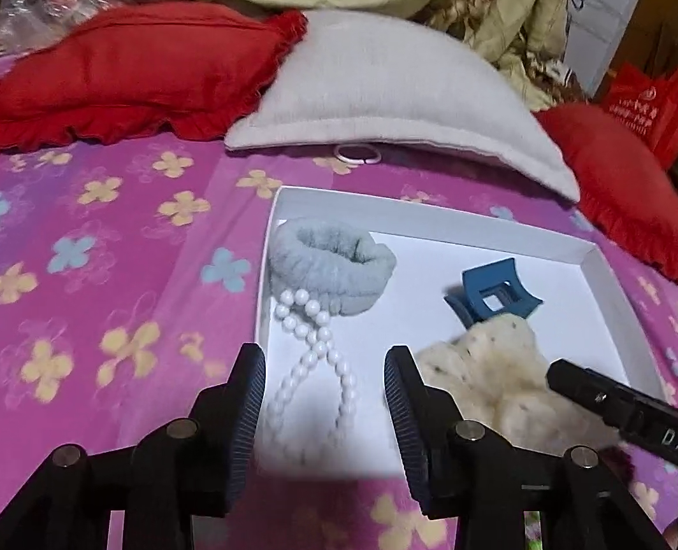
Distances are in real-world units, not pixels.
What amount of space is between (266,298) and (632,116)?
52.03 inches

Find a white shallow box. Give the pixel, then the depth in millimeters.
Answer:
[612, 293], 330 millimeters

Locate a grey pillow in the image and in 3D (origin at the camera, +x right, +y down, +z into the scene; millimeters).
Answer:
(391, 83), at (56, -198, 369)

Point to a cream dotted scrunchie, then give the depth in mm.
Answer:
(506,382), 216 mm

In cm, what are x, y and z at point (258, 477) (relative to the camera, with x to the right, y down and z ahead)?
(-4.2, 10.9, 18.8)

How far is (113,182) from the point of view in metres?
0.301

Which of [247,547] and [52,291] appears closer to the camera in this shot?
[247,547]

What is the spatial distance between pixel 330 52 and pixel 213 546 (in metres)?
0.444

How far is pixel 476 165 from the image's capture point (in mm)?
463

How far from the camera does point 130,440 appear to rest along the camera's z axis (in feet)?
0.591

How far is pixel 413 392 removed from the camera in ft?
0.316

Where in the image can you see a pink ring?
(357,155)

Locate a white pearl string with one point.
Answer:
(311, 357)

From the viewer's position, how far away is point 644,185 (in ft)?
1.461

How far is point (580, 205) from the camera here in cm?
45.6

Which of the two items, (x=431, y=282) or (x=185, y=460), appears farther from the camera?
(x=431, y=282)

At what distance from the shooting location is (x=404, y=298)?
0.292 meters

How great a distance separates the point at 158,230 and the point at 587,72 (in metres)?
1.411

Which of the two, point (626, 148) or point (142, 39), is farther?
point (626, 148)

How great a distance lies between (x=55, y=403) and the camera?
177 millimetres

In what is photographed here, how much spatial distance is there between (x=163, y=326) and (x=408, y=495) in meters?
0.181

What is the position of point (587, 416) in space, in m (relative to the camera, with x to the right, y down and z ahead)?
(0.146, 0.083, 0.185)

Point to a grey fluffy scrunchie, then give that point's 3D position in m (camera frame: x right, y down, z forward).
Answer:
(331,262), at (-0.005, -0.008, 0.242)
